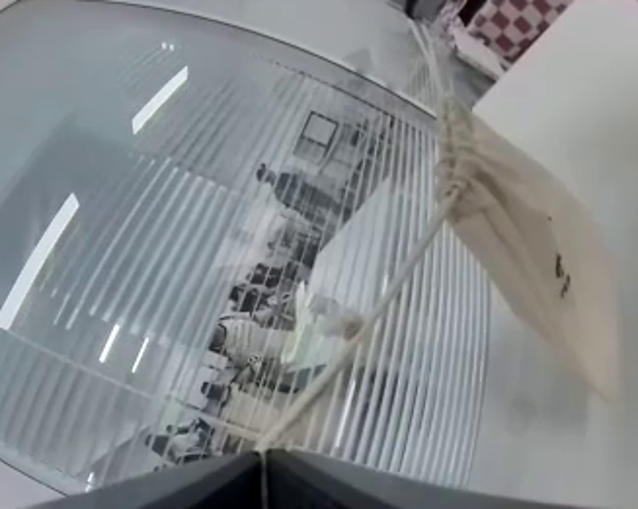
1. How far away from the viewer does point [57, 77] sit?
48 cm
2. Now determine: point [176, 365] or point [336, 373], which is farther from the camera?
point [336, 373]
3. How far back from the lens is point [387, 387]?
46 cm
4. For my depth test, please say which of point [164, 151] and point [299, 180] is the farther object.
point [299, 180]
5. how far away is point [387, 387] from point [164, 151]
57 cm
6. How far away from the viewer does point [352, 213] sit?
60 cm
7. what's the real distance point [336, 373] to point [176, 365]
24 cm
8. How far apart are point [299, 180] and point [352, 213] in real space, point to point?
12 cm
